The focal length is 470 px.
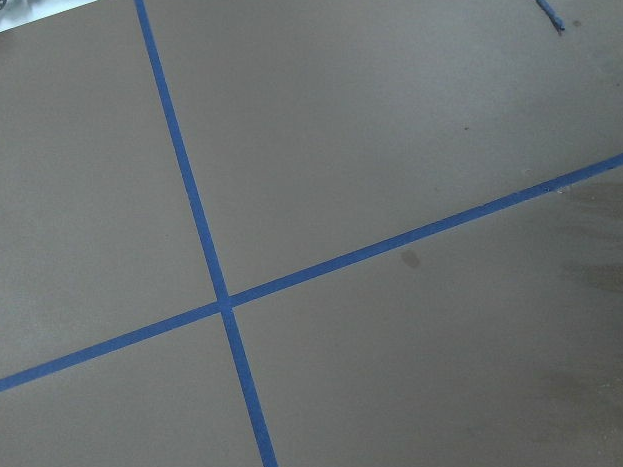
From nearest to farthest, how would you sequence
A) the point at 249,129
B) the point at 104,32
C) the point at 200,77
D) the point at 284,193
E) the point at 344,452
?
the point at 344,452, the point at 284,193, the point at 249,129, the point at 200,77, the point at 104,32

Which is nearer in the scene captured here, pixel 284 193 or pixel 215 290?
pixel 215 290

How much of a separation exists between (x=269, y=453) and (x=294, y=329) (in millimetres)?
93

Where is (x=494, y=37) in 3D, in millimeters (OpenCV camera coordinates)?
(186, -200, 475)

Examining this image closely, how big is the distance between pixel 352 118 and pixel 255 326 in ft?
0.713

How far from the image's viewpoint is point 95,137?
0.463m

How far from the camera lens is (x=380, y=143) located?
17.18 inches

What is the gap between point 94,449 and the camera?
1.150ft

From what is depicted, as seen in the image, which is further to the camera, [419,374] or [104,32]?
[104,32]

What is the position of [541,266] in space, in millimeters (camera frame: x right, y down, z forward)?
(188, 27, 380)

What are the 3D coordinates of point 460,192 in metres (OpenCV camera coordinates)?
(0.131, -0.036, 0.411)

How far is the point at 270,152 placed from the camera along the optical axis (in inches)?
17.38

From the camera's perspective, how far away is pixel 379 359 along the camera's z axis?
361 mm

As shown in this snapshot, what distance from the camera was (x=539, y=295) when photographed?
371mm

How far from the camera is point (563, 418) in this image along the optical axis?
336mm

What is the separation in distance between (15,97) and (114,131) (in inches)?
5.02

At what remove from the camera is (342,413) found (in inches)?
13.72

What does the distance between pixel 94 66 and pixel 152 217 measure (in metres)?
0.201

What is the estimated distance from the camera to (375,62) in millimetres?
473

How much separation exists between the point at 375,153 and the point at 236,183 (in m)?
0.132

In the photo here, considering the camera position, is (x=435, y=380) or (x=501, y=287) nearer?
(x=435, y=380)

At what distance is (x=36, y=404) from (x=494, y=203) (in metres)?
0.412

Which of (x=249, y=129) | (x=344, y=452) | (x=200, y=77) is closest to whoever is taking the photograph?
(x=344, y=452)
